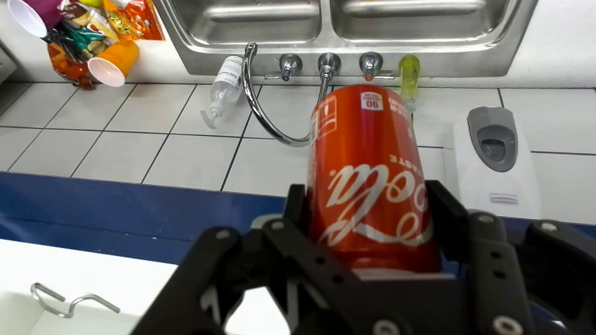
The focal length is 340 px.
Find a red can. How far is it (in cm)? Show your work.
Location: (368, 140)
Opposite edges: (307, 195), (423, 173)
Size in the image = sqrt((423 - 307)**2 + (195 - 173)**2) = 118 px
Real size ~ 5.2 cm
Depth = focal length * real size / size in the image = 340 * 5.2 / 118 = 15.0 cm
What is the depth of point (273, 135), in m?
0.609
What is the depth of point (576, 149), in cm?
69.5
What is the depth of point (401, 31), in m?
0.810
